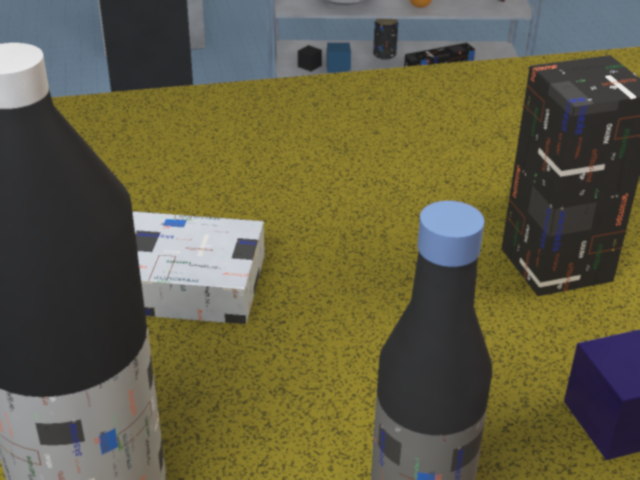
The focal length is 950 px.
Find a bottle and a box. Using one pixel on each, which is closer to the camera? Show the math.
Bottle: at (435, 359), depth ≈ 47.3 cm
Box: at (573, 173), depth ≈ 70.1 cm
Compare the depths: 47.3 < 70.1
Closer to the camera: bottle
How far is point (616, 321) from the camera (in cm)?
74.4
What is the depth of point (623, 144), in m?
0.699
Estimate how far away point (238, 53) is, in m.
2.922
